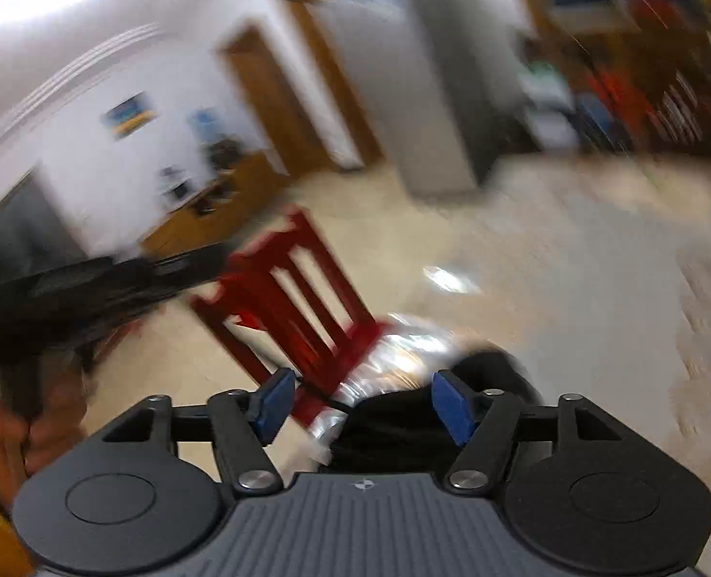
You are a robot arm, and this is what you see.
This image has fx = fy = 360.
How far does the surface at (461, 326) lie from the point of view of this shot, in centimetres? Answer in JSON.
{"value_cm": 38.8}
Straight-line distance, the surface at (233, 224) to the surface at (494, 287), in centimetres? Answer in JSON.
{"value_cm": 349.8}
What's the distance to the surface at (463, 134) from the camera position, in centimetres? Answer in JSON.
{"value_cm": 175.2}
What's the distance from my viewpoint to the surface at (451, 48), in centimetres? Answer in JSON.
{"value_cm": 159.0}
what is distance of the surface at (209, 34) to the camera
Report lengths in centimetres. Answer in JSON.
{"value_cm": 284.2}
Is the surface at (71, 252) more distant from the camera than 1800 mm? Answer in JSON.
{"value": true}
